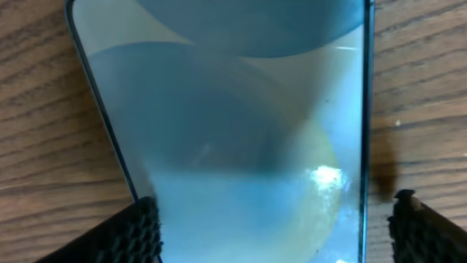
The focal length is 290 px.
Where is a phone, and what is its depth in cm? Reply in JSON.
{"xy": [225, 45], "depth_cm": 7.3}
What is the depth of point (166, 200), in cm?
9.5
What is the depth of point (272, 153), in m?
0.09
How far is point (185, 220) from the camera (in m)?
0.10
